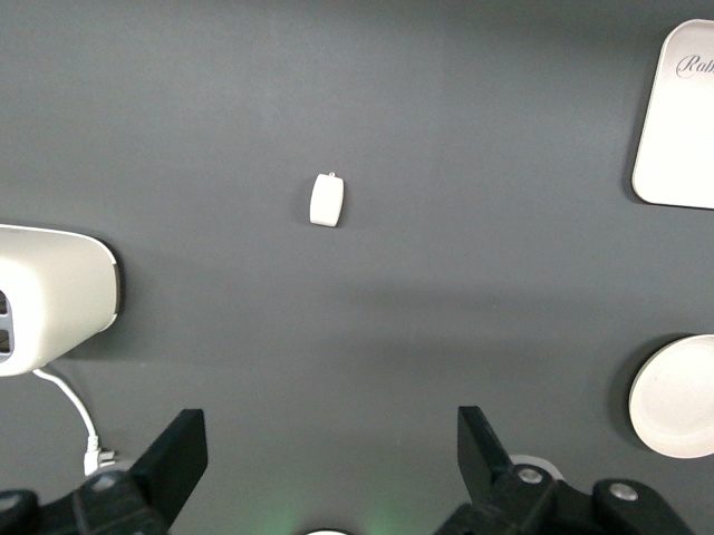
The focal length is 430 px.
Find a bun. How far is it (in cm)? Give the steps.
Location: (327, 203)
Edge pixels: (321, 226), (332, 172)
Size in the image = √((332 − 321)² + (226 − 172)²) = 55 px
Actual size ≈ 7.0 cm
Depth = focal length × actual size ÷ size in the image = 430 × 7.0 ÷ 55 = 54.7 cm
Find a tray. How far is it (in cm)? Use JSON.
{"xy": [681, 123], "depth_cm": 55.1}
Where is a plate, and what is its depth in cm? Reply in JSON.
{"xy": [681, 396], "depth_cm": 64.2}
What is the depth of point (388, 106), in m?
0.543
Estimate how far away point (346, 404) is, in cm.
63.6
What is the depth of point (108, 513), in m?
0.095
